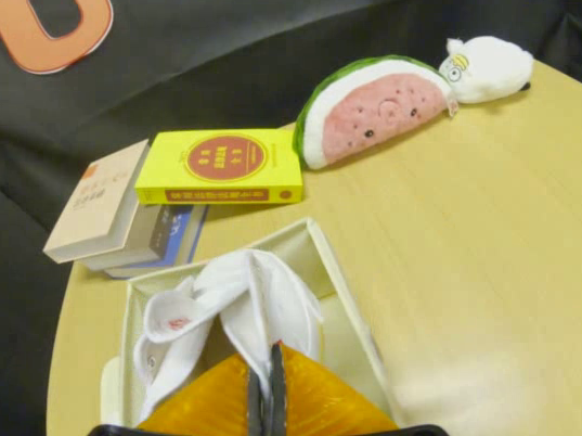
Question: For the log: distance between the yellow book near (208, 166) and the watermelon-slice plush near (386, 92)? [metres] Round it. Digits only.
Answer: 0.32

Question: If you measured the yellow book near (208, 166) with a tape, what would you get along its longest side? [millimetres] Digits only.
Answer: 262

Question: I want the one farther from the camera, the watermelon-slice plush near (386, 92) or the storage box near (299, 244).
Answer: watermelon-slice plush

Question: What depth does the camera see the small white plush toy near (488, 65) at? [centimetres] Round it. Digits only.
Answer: 51

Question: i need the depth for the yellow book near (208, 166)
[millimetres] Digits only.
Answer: 558

